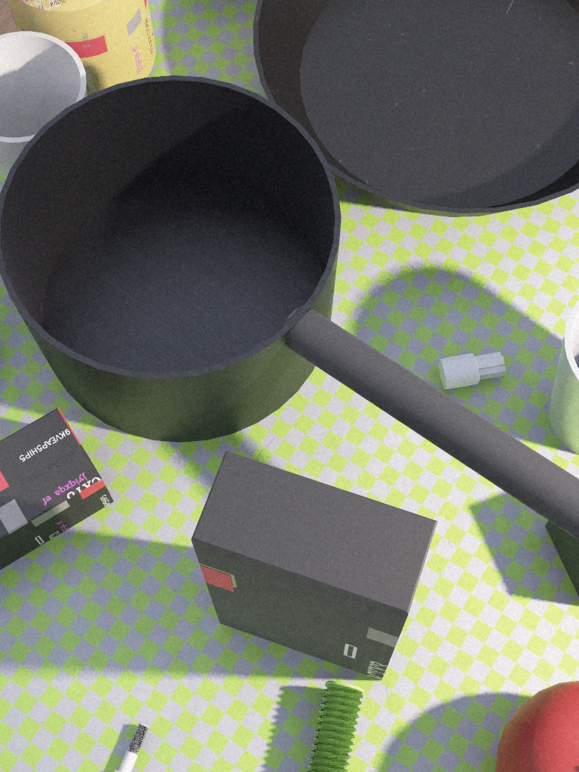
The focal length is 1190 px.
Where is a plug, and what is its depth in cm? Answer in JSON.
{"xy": [470, 369], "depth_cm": 63.7}
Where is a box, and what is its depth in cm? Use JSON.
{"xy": [310, 563], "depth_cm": 44.4}
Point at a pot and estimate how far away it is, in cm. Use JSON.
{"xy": [209, 274], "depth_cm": 67.2}
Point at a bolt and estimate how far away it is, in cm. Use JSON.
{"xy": [133, 749], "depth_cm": 57.2}
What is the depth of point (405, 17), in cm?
73.8
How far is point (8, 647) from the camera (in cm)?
59.8
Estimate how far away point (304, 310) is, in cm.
56.2
